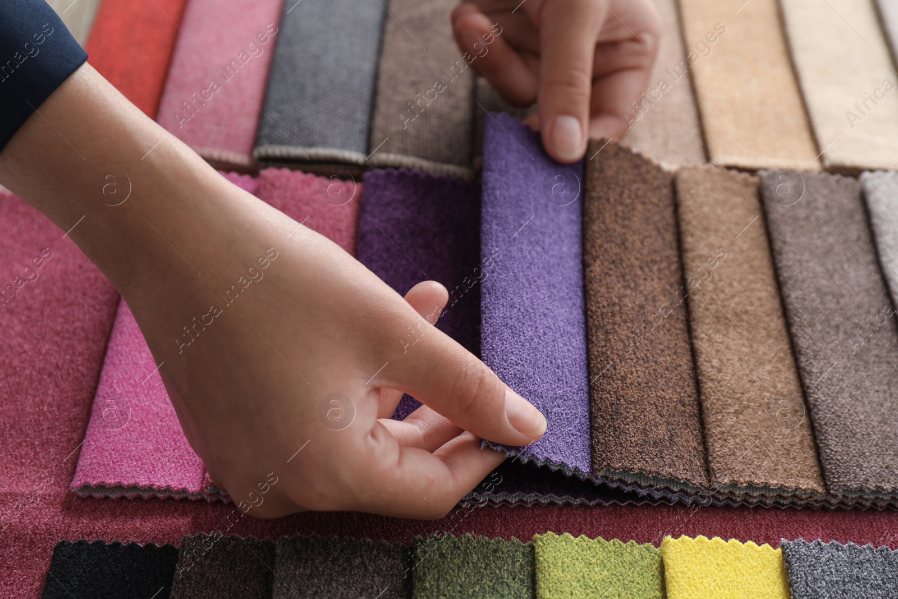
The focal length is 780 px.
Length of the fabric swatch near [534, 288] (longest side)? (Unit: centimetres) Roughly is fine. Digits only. 12
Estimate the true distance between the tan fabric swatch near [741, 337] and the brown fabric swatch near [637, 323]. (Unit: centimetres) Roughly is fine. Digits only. 4
